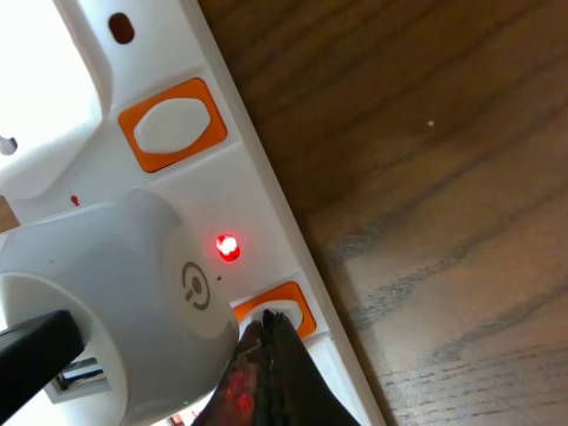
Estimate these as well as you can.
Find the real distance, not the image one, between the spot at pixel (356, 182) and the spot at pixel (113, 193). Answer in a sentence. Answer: Going straight from the spot at pixel (356, 182) to the spot at pixel (113, 193) covers 2.5 inches.
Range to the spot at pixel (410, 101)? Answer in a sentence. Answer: The estimated depth of the spot at pixel (410, 101) from the camera is 3.9 inches.
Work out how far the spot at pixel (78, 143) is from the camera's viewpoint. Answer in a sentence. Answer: In this image, the depth of the spot at pixel (78, 143) is roughly 3.3 inches.
